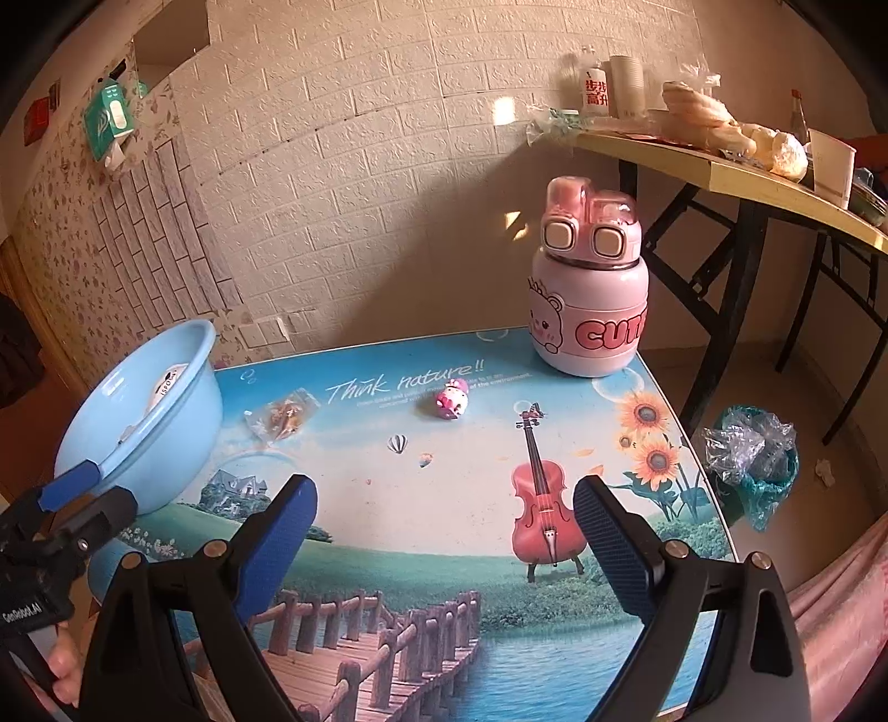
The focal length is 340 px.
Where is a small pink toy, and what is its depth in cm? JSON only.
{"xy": [453, 402], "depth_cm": 26.4}
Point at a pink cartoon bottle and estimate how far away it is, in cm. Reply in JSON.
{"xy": [588, 294], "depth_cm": 22.8}
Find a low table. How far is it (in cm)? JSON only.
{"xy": [388, 500], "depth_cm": 22.2}
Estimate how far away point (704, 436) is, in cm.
49.2
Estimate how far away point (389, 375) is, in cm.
33.0
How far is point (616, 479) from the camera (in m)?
0.203
